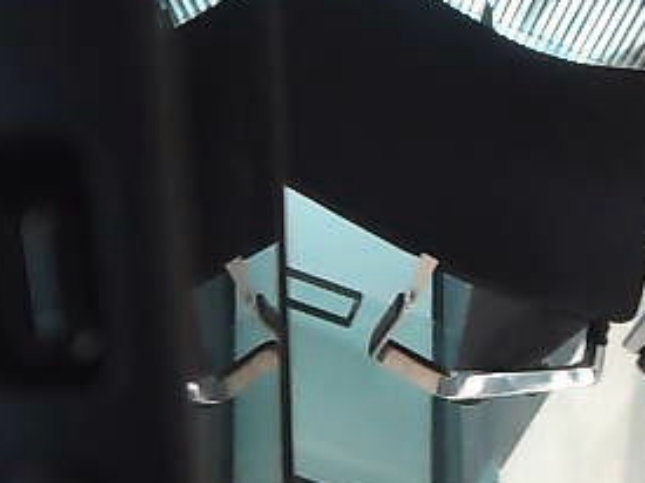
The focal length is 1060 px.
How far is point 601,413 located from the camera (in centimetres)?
238.3

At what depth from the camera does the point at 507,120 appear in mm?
1618

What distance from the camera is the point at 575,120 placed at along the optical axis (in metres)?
1.663

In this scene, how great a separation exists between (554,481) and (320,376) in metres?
1.110

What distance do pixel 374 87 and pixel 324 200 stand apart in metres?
0.199

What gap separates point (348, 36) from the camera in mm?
1543

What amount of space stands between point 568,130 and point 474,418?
176.1 centimetres

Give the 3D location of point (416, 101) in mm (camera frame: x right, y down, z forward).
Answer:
(138, -205, 1563)

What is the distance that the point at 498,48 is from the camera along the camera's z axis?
5.462 feet

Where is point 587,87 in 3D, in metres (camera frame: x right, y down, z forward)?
(0.423, -0.245, 1.697)

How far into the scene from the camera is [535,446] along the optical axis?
271.6cm

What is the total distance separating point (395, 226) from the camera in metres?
1.484

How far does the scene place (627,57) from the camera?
7.483ft

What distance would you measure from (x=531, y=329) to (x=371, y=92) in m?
0.547

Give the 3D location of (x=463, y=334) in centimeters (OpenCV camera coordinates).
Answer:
(25.6, 16.9, 193.1)

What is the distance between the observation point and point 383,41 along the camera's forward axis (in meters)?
1.568
